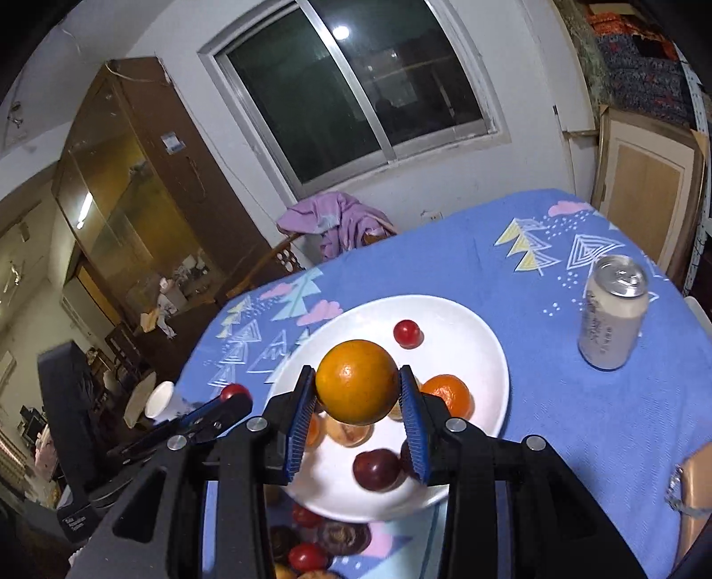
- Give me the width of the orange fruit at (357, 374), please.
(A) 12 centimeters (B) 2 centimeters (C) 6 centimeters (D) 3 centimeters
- D
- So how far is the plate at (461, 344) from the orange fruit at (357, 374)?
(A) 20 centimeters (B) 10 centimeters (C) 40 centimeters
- A
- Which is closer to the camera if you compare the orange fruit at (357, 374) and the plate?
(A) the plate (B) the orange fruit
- B
